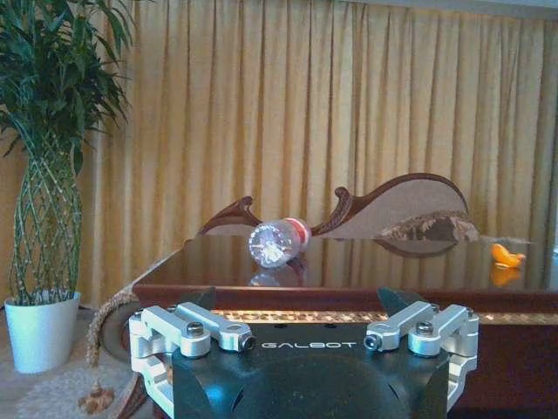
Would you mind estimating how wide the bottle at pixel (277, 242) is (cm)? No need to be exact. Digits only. 6
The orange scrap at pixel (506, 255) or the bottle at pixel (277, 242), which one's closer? bottle
